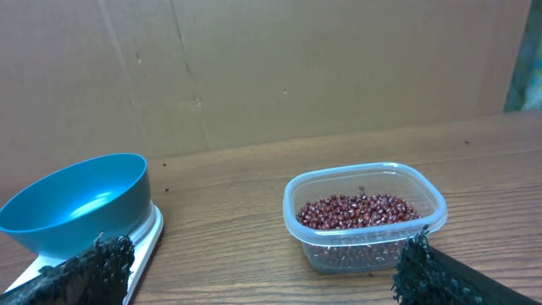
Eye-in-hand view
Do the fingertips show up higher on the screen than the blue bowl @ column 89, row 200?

No.

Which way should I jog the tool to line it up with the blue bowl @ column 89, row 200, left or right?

Hmm, left.

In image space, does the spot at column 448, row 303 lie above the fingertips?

No.

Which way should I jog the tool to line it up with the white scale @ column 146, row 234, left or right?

Hmm, left.

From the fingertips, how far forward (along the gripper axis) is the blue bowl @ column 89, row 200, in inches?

10.7 inches along the approach axis.

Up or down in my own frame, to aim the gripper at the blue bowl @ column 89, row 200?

For pointing at the blue bowl @ column 89, row 200, the required vertical shift in the tool frame is down.

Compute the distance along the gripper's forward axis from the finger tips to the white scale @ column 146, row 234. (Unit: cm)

Around 21.0 centimeters forward.

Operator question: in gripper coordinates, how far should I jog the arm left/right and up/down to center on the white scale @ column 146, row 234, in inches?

Move the gripper 6.4 inches left and 7.0 inches down.

